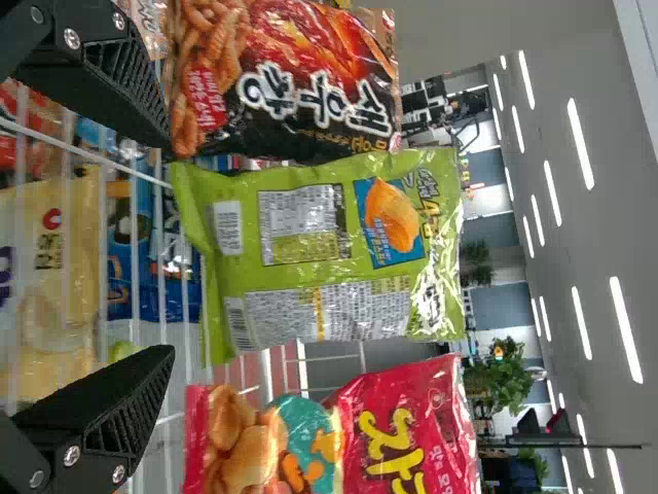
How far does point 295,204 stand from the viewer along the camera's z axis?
30.1cm

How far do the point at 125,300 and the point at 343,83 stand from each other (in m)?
0.260

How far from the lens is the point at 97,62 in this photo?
10.7 centimetres

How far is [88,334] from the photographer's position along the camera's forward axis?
0.308m

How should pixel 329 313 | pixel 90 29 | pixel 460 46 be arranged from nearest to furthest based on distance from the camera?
pixel 90 29
pixel 329 313
pixel 460 46

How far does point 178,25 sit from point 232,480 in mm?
338

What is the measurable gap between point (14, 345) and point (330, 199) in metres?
0.250

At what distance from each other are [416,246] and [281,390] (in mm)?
191

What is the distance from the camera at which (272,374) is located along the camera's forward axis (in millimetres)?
384

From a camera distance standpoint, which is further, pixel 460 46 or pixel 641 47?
pixel 460 46

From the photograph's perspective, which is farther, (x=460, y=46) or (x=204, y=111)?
(x=460, y=46)

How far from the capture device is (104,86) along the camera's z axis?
0.113 m

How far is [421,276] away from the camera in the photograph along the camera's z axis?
0.320 m

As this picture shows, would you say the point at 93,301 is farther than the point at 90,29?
Yes

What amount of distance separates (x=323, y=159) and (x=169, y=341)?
21.1 cm

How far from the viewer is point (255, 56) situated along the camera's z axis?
31.4 centimetres

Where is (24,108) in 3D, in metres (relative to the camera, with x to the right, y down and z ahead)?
(-0.256, -0.113, 0.332)

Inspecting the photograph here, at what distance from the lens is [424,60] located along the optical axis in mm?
2136

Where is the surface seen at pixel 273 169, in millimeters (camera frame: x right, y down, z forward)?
(-45, -57, 309)

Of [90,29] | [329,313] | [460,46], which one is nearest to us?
[90,29]

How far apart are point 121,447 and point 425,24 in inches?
85.30

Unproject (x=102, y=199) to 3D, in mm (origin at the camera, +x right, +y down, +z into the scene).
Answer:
(-187, -37, 325)

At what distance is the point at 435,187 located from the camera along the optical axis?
0.333 m
